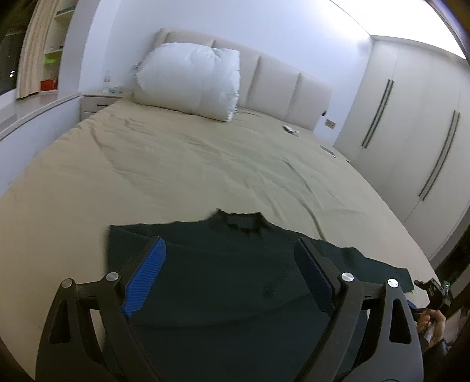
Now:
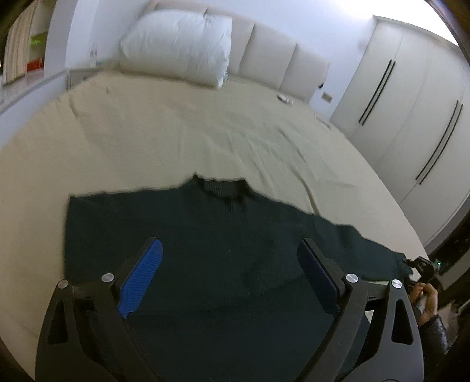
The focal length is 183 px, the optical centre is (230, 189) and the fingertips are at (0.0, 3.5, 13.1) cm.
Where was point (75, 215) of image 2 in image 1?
[116, 244]
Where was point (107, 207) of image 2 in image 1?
[143, 237]
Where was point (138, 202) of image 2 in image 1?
[171, 232]
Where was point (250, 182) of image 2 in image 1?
[265, 215]
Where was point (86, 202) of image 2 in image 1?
[124, 232]
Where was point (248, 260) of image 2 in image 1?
[266, 279]
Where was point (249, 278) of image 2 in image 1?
[263, 295]
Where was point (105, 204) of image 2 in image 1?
[141, 234]
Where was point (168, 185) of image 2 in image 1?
[196, 219]
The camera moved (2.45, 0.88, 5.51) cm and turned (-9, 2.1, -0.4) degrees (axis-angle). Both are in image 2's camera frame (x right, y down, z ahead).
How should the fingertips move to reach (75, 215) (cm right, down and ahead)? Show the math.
Same point in image 1: (116, 244)
Lens distortion: too large to triangulate
Depth by eye ≈ 17.7 cm
Right of the camera ≈ -20.7 cm
Down from the camera ≈ 3.5 cm
From the fingertips = (right, down, depth) - fingertips = (-20.7, 3.5, 17.7) - (0.0, 3.5, 13.1) = (-20.7, 0.0, 4.6) cm
Between the fingers? no
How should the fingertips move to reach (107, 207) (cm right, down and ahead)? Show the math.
Same point in image 1: (143, 237)
Lens distortion: too large to triangulate
Depth by eye ≈ 20.9 cm
Right of the camera ≈ -17.0 cm
Down from the camera ≈ 2.5 cm
From the fingertips = (right, down, depth) - fingertips = (-17.0, 2.5, 20.9) - (0.0, 3.5, 13.1) = (-17.0, -1.0, 7.8) cm
Between the fingers? no
